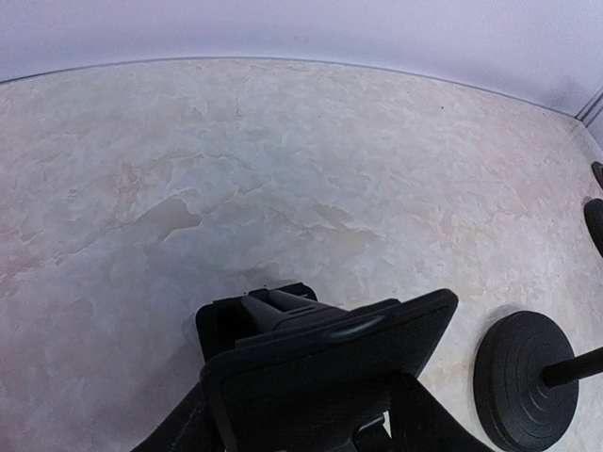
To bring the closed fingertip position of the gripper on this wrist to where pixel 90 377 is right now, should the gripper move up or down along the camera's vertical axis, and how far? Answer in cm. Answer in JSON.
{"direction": "down", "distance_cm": 3.1}

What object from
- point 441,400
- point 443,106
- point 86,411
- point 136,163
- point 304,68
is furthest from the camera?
point 443,106

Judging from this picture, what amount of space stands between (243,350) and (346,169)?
0.215 metres

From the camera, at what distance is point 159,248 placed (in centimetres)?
19.2

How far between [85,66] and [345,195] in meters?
0.329

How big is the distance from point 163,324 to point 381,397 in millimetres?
129

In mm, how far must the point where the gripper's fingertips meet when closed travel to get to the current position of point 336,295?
110

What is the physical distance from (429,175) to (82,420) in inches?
12.35

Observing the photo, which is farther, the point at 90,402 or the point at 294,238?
the point at 294,238

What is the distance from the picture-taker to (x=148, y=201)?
207mm

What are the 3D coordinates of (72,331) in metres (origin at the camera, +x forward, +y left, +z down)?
(0.152, 0.132, 0.060)

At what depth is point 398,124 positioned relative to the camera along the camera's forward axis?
1.017 ft

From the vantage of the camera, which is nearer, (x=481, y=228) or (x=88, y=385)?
(x=88, y=385)

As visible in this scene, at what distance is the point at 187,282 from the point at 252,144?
121 mm

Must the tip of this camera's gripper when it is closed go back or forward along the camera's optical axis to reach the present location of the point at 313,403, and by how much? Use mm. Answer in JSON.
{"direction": "back", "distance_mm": 18}

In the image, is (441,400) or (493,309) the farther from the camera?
(493,309)

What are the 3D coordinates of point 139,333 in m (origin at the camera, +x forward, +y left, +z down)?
(0.163, 0.090, 0.060)

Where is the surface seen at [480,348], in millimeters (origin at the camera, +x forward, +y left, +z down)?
(198, -124, 85)

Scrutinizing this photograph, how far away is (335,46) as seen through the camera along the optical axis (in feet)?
1.191

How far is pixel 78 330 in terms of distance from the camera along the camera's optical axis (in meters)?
0.154

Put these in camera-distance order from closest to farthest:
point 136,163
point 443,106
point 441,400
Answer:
point 441,400
point 136,163
point 443,106

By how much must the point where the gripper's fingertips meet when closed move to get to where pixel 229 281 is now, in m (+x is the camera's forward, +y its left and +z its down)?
(0.098, 0.045, -0.018)

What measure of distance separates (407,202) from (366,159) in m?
0.050

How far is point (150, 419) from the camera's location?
0.141m

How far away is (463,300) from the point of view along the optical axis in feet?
0.723

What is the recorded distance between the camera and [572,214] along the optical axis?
32.0cm

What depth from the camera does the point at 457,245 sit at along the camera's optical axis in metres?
0.246
